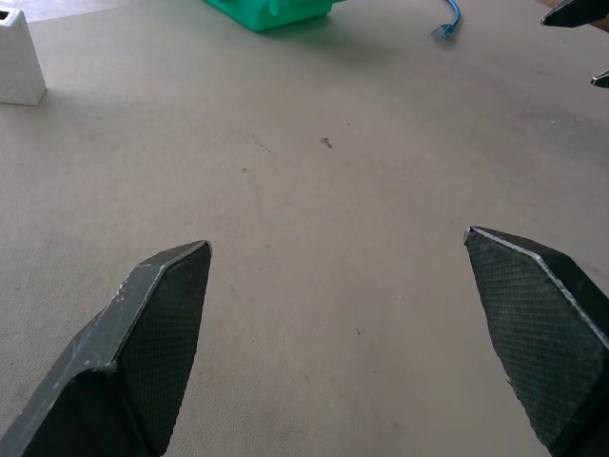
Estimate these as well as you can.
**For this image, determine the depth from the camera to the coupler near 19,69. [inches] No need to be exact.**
7 in

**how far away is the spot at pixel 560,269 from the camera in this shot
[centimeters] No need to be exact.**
7 cm

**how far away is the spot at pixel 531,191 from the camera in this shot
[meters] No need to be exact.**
0.22 m

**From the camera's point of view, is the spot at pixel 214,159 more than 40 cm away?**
no

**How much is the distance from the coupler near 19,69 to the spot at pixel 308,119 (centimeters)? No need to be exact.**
14 cm

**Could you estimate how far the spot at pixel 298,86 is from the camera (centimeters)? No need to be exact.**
24 cm

